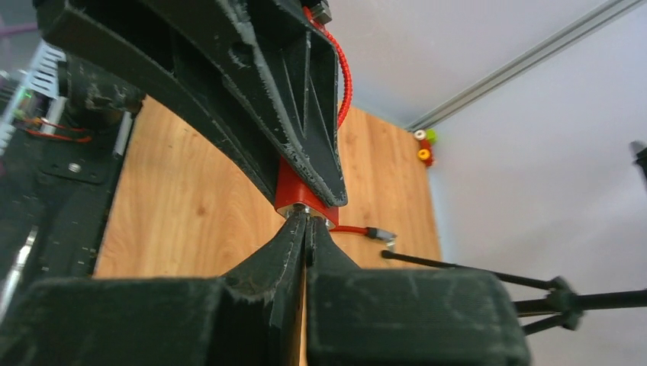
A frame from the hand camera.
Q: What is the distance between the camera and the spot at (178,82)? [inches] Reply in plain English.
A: The spot at (178,82) is at a depth of 4.8 in.
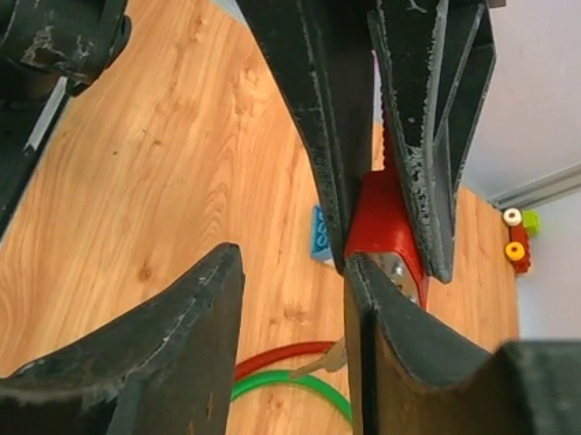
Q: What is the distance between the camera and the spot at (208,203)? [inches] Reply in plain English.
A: The spot at (208,203) is at a depth of 23.0 in.
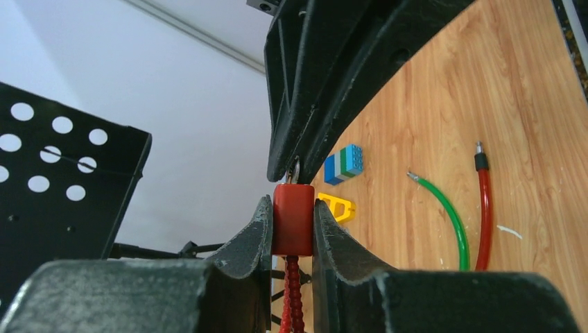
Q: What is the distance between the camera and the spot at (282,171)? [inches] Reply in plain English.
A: The spot at (282,171) is at a depth of 5.8 in.
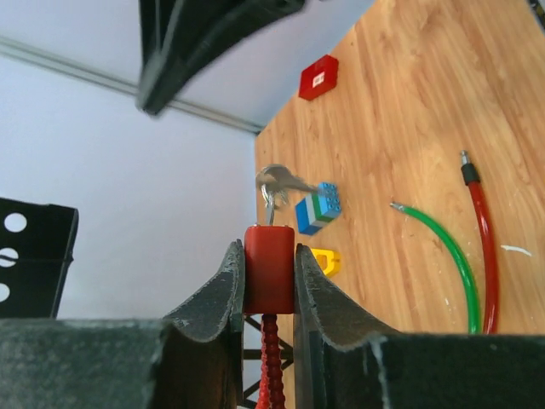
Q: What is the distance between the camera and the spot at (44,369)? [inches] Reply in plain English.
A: The spot at (44,369) is at a depth of 1.3 in.
